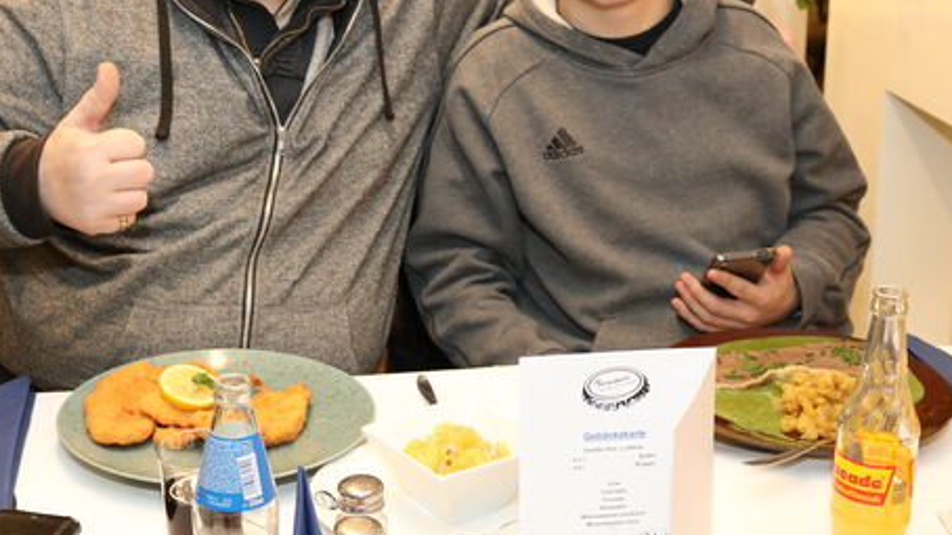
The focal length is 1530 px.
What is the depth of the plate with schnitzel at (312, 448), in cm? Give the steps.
Endpoints: (56, 422), (374, 410)
Real size ≈ 30.6 cm
Apparent size = √((374 - 56)² + (422 - 410)²) = 318 px
Distance from the camera = focal length · real size / apparent size = 1530 · 30.6 / 318 = 147.2 cm
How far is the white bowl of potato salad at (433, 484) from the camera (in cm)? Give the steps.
Endpoints: (365, 439), (515, 439)
Real size ≈ 13.0 cm
Apparent size = 515 - 365 = 150 px
Distance from the camera = focal length · real size / apparent size = 1530 · 13.0 / 150 = 132.6 cm
